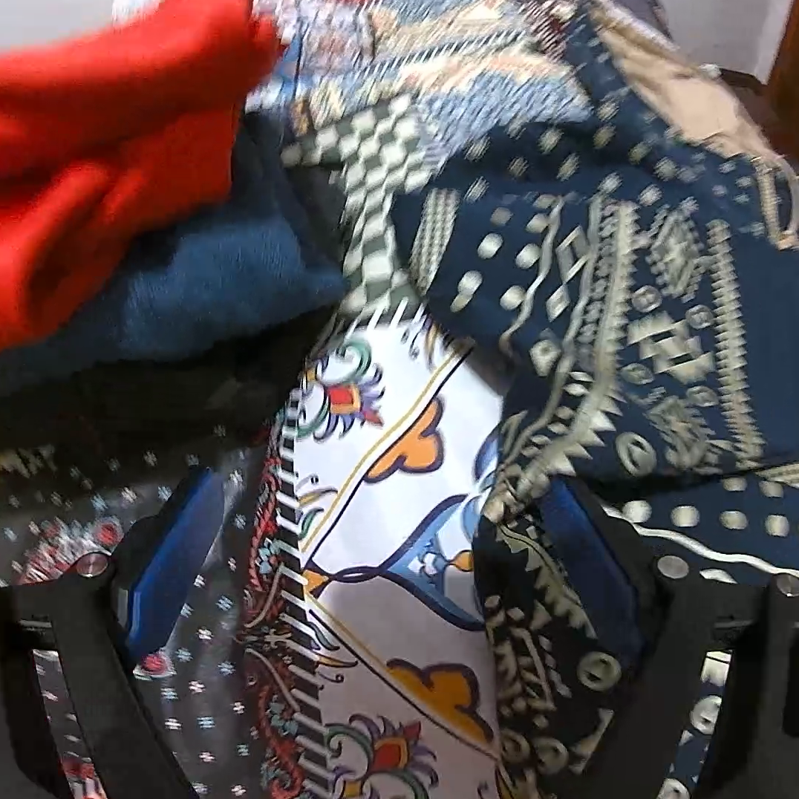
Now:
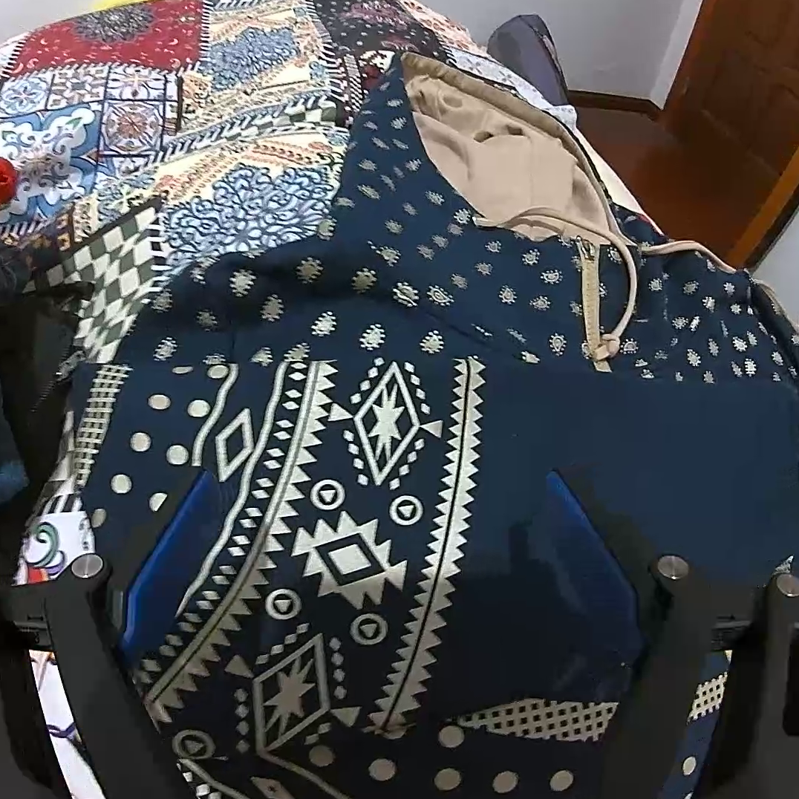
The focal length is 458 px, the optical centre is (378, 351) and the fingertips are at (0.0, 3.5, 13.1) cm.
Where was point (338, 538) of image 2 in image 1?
[661, 330]
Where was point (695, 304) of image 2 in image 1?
out of view
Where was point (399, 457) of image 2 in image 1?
[689, 278]
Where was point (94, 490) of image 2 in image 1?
[443, 287]
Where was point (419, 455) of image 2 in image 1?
[702, 278]
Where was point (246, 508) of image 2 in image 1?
[588, 304]
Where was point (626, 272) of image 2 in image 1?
[789, 190]
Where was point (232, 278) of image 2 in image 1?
[541, 137]
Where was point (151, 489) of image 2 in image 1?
[505, 285]
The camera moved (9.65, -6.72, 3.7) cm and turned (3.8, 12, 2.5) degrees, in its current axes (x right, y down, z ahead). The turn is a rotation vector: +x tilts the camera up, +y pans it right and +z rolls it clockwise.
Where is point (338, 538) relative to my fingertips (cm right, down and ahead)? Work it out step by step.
Match in image 1: (661, 330)
Lens distortion: too large to triangulate
Depth ~ 15.0 cm
Right of the camera ~ -1.4 cm
Down from the camera ~ 6.6 cm
From the fingertips = (right, down, depth) - fingertips = (-1.4, 6.6, 15.0) - (0.0, 3.5, 13.1) = (-1.4, 3.1, 1.9) cm
Would the fingertips close on that exact spot? no
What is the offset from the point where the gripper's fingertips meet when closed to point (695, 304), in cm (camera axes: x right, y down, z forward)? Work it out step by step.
Match in image 1: out of view, so can't triangulate
Depth ~ 24.8 cm
Right of the camera ~ 20.9 cm
Down from the camera ~ -3.1 cm
From the fingertips = (right, down, depth) - fingertips = (20.9, -3.1, 24.8) - (0.0, 3.5, 13.1) = (20.9, -6.6, 11.7) cm
Would the fingertips close on that exact spot? no
